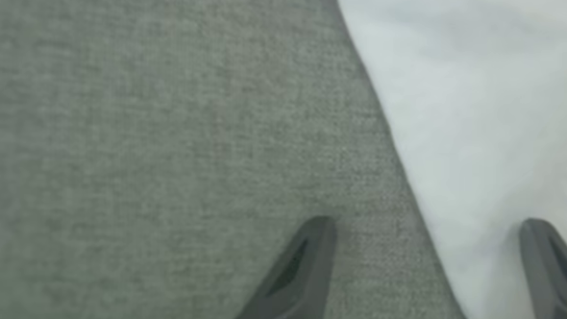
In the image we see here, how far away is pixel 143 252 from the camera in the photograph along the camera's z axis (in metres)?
0.098

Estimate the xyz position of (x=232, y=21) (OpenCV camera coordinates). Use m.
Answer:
(-0.010, -0.029, 0.107)

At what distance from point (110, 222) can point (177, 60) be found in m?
0.034

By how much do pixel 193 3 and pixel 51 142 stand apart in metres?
0.039

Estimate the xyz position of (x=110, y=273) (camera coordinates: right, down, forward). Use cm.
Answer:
(-3.1, 2.1, 9.6)

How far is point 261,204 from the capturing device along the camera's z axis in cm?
10.0

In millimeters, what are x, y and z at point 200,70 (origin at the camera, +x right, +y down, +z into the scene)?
(-16, -18, 105)

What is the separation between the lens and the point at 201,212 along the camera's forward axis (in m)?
0.100

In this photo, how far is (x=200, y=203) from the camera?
10.0 centimetres

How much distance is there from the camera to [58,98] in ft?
0.331

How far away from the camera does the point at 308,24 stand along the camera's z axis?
0.108m

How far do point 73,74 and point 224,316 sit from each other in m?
0.054

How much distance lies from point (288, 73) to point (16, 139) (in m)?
0.051

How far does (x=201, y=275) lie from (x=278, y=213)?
0.019 m

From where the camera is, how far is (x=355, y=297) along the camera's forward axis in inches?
3.89

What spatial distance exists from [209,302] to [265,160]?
30 millimetres

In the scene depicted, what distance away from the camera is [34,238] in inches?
3.79

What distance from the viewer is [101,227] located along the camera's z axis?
0.098 m
